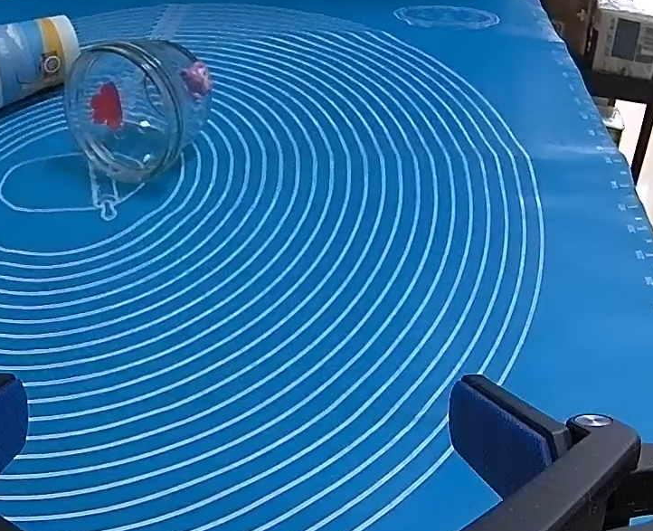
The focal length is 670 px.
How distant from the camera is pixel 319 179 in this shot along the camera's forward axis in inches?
15.28

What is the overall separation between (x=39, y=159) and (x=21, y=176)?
0.064 ft

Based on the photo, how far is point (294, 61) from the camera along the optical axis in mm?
498

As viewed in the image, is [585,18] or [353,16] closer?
[353,16]

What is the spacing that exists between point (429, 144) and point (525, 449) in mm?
323

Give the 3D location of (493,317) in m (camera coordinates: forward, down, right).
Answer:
(0.309, 0.024, 0.078)

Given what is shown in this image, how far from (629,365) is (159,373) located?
21.1 centimetres

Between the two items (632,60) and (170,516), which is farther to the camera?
(632,60)

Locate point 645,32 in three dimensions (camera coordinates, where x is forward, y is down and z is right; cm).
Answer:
(70.6, -26.7, 38.5)

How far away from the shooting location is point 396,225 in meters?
0.358

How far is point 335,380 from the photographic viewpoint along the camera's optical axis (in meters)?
0.286

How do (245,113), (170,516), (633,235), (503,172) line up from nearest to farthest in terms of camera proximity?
(170,516), (633,235), (503,172), (245,113)

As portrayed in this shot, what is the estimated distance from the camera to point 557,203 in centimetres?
36.8

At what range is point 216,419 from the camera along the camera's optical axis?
0.272 m

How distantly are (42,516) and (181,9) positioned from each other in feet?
1.599

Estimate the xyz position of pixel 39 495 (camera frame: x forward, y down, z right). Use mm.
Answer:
(242, 94, -112)

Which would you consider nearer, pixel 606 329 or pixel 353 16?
pixel 606 329

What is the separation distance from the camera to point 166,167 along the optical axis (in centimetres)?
38.4

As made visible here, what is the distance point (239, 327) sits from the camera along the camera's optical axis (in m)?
0.308

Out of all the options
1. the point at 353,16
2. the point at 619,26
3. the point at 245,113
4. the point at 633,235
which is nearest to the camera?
the point at 633,235

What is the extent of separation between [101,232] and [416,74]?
0.838ft

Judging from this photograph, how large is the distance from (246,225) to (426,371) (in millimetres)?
131

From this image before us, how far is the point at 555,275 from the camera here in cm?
32.7
